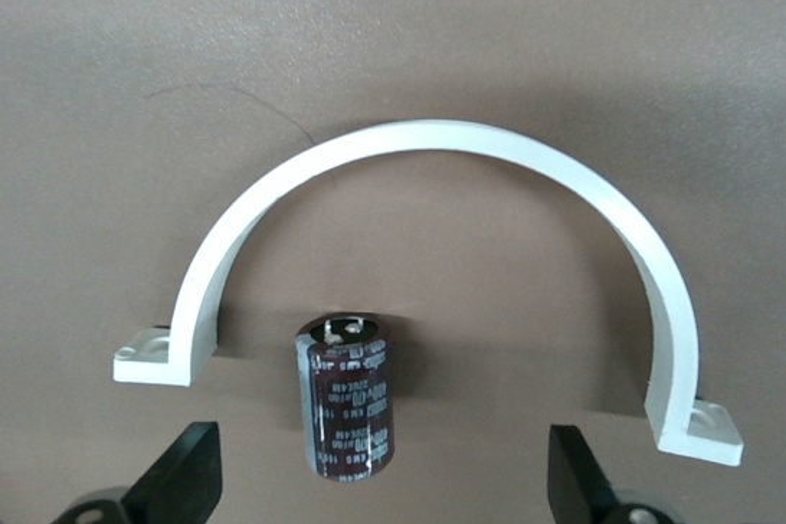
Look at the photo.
Is the white curved clamp positioned to the left or right of the gripper in this frame? Looks like right.
aligned with the capacitor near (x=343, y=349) within 0.02 meters? no
